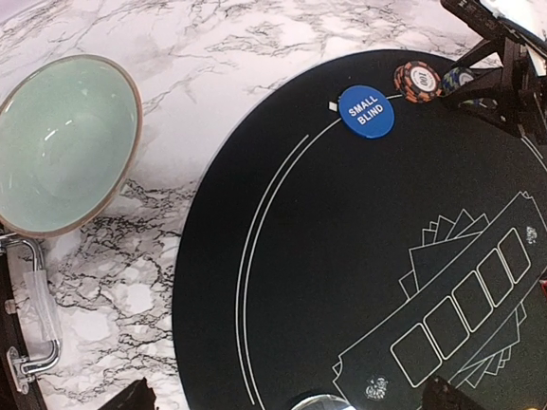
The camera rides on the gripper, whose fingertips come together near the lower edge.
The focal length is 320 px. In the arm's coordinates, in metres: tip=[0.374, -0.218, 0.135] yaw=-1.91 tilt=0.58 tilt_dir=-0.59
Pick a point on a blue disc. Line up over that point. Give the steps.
Blue disc: at (366, 109)
Spot straight below the gripper: (259, 334)
Offset right in the image: about 0.087 m
Offset up in the image: about 0.172 m
Image right, in the arm's axes = (cos(yaw), sin(yaw)) = (cos(-1.91), sin(-1.91)) = (-0.333, -0.943)
Image up, in the arm's axes = (-sin(yaw), cos(yaw)) = (0.943, -0.333)
Move = offset right * image right + offset up * image up = 0.087 * (-0.333, -0.943) + 0.172 * (0.943, -0.333) = (0.133, -0.139) m
Target = tip + move = (0.374, -0.218) + (0.133, -0.139) = (0.507, -0.357) m
Length of the move = sqrt(0.133^2 + (-0.139)^2) = 0.192 m
Lined up already (within 0.02 m)? 0.192 >= 0.02, so no
